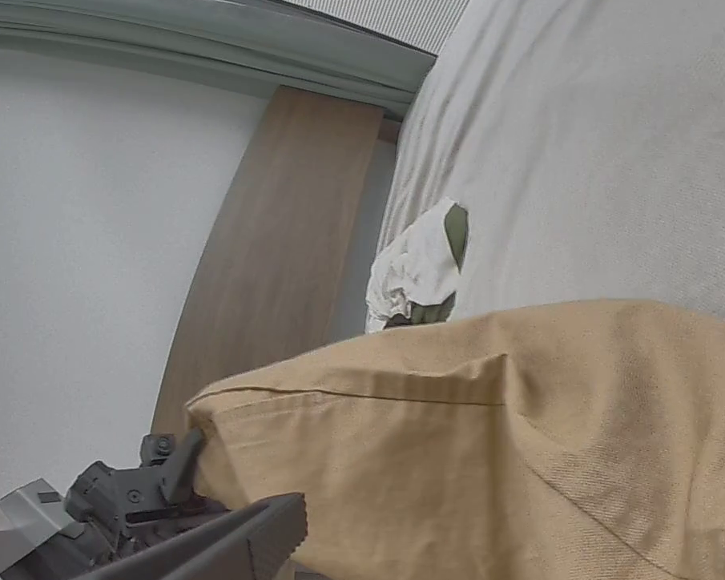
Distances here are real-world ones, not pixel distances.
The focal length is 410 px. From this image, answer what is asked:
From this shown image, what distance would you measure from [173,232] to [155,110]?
0.51 meters

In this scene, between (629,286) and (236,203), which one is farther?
(236,203)

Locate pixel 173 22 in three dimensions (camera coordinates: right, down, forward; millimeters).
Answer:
(-657, -831, 1215)

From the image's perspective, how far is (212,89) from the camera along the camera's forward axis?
58.13 inches

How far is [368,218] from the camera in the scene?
1351 mm

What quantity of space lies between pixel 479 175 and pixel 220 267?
33.58 inches

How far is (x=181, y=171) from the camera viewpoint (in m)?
1.33

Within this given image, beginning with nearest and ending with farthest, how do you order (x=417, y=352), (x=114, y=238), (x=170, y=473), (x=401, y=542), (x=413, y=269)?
(x=401, y=542)
(x=417, y=352)
(x=170, y=473)
(x=413, y=269)
(x=114, y=238)

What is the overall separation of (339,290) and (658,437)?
1.08 metres

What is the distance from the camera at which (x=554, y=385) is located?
159 mm

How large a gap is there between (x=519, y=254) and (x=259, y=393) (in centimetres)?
25.6

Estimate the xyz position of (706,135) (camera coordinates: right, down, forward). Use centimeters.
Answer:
(17.4, -8.5, 15.9)

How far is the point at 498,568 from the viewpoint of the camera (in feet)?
0.49

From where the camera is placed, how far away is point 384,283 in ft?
2.26

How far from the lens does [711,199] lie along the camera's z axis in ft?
0.50

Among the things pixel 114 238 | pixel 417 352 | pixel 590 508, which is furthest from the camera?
pixel 114 238

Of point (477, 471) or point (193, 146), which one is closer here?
point (477, 471)

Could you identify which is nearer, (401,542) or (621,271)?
(401,542)

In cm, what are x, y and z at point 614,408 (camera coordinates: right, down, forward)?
(9.1, 4.5, 13.1)

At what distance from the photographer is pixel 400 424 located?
0.18 meters

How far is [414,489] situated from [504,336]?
82 millimetres

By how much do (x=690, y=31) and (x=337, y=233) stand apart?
1.10 meters

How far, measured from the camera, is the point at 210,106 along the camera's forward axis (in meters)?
1.45
